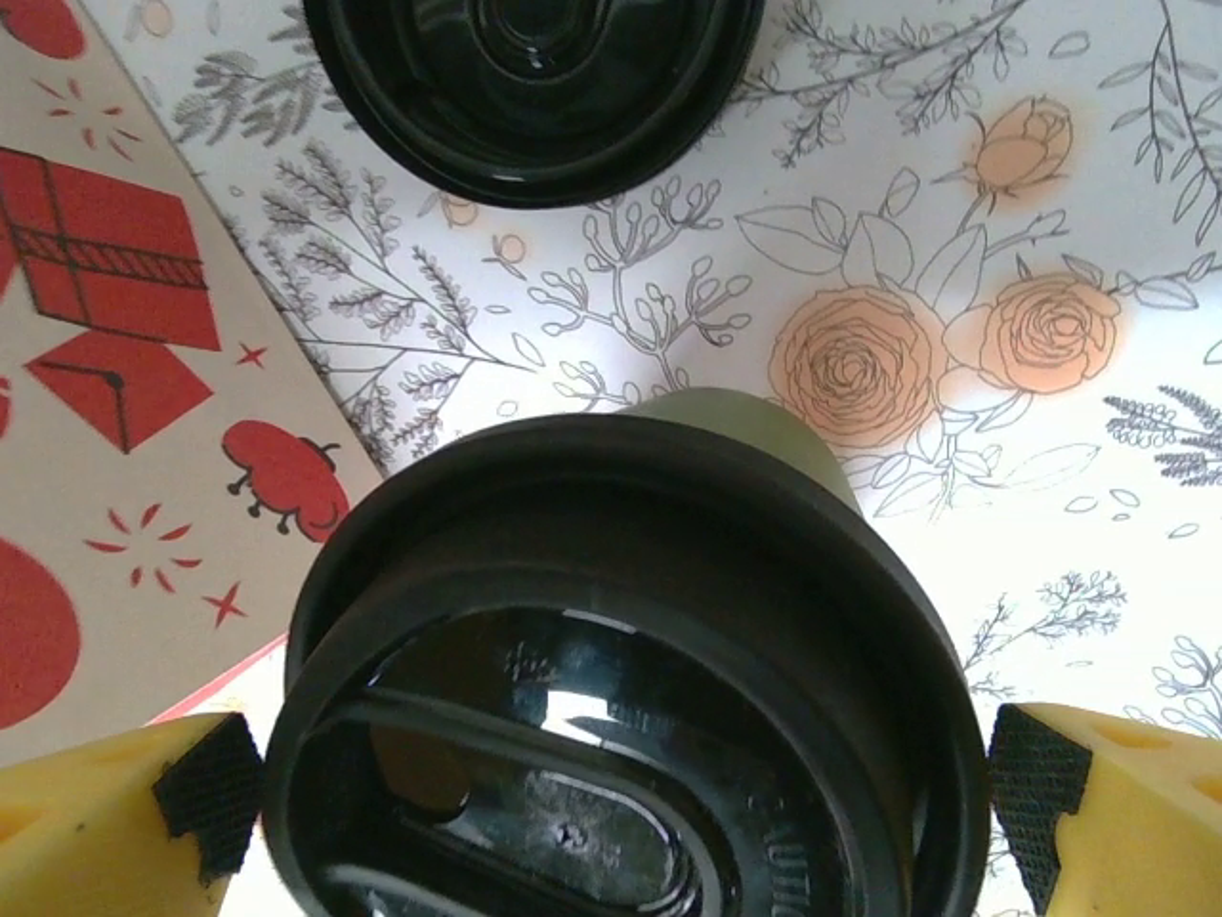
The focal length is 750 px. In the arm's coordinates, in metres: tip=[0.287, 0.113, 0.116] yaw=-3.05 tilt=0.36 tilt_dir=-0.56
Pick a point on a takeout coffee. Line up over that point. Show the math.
Takeout coffee: pixel (632, 667)
Spot straight below the gripper: (626, 742)
Gap right in the picture ≈ 0.002 m
Gap up in the picture ≈ 0.014 m
Picture right, in the arm's axes = (cos(yaw), sin(yaw)) = (cos(-3.05), sin(-3.05)) = (-0.996, -0.091)
Picture up, in the arm's axes = (-sin(yaw), cos(yaw)) = (0.091, -0.996)
Move = gap right × picture right + gap up × picture up = 0.002 × (-0.996, -0.091) + 0.014 × (0.091, -0.996) = (-0.001, -0.014) m
Goal = tip + move = (0.287, 0.113) + (-0.001, -0.014) = (0.286, 0.099) m
Distance to move = √((-0.001)² + (-0.014)²) = 0.014 m
Already lined up (within 0.02 m)? 0.014 < 0.02, so yes
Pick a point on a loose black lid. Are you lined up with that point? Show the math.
Loose black lid: pixel (535, 77)
Spot straight below the gripper: (626, 742)
Gap right in the picture ≈ -0.042 m
Gap up in the picture ≈ 0.100 m
Picture right, in the arm's axes = (cos(yaw), sin(yaw)) = (cos(-3.05), sin(-3.05)) = (-0.996, -0.091)
Picture up, in the arm's axes = (-sin(yaw), cos(yaw)) = (0.091, -0.996)
Move = gap right × picture right + gap up × picture up = -0.042 × (-0.996, -0.091) + 0.100 × (0.091, -0.996) = (0.051, -0.096) m
Goal = tip + move = (0.287, 0.113) + (0.051, -0.096) = (0.338, 0.017) m
Distance to move = √(0.051² + (-0.096)²) = 0.109 m
Lined up (within 0.02 m)? 0.109 ≥ 0.02, so no
